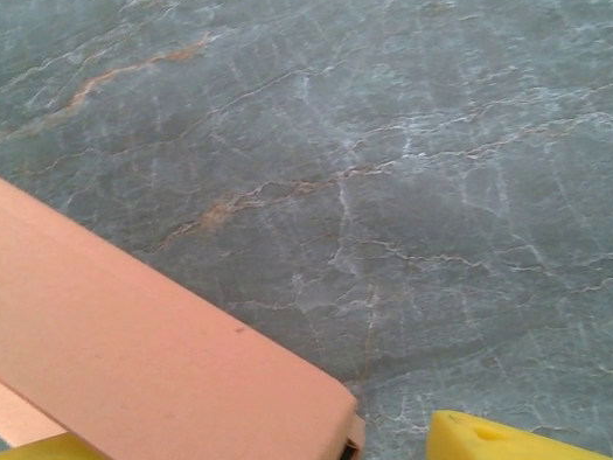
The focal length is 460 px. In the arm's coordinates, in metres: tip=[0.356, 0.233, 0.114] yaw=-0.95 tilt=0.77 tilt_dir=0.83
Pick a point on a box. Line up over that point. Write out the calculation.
Box: at (116, 334)
Spot straight below the gripper: (297, 431)
Error right in the image ≈ -0.024 m
Error up in the image ≈ 0.017 m
Image right, in the arm's axes = (cos(yaw), sin(yaw)) = (cos(-0.95), sin(-0.95)) = (0.582, -0.813)
Image up, in the arm's axes = (-sin(yaw), cos(yaw)) = (0.813, 0.582)
Move = error right × image right + error up × image up = -0.024 × (0.582, -0.813) + 0.017 × (0.813, 0.582) = (0.000, 0.029) m
Target = tip + move = (0.356, 0.233) + (0.000, 0.029) = (0.356, 0.262) m
Distance to move = √(0.000² + 0.029²) = 0.029 m
Already lined up (within 0.02 m)? 0.029 ≥ 0.02, so no
